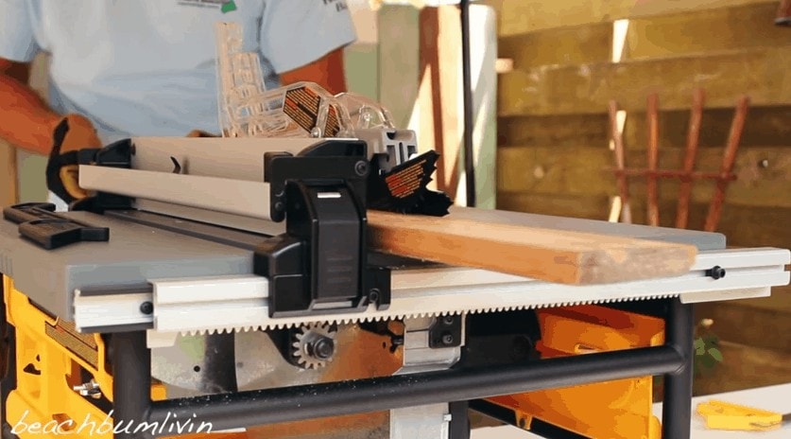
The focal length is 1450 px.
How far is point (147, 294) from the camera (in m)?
1.628
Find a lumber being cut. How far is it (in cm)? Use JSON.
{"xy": [529, 248], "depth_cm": 156.9}
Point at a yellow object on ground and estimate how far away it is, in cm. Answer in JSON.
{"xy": [738, 416], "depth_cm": 209.6}
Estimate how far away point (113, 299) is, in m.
1.620
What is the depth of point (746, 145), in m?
3.166
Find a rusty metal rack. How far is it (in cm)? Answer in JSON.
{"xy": [686, 166], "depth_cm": 322.1}
